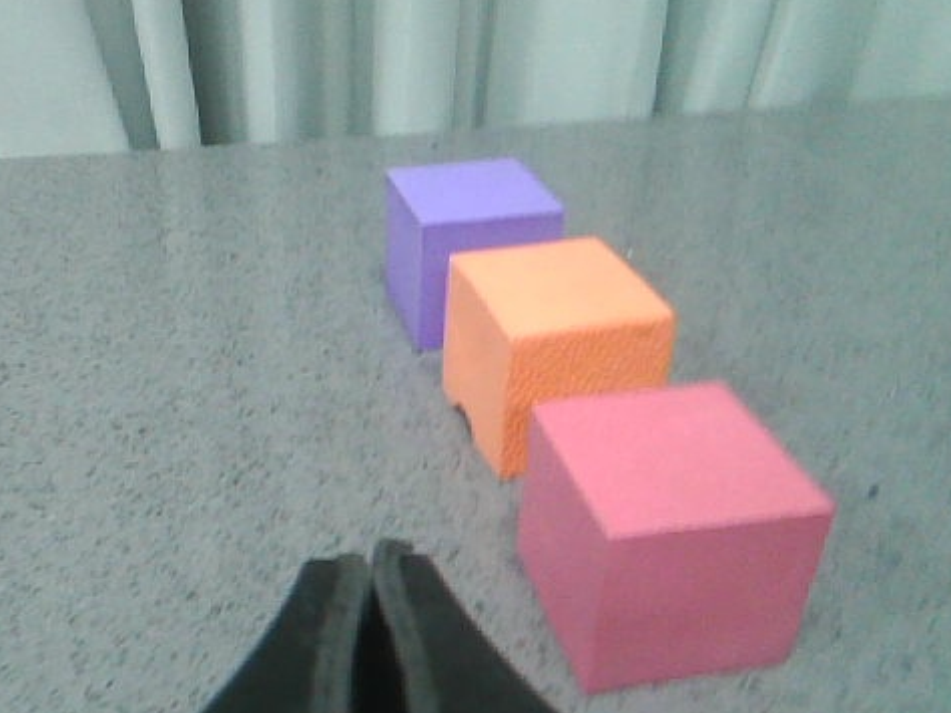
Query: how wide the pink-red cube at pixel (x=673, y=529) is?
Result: 3.6 inches
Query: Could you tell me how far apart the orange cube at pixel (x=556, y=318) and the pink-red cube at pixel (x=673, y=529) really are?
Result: 4.0 inches
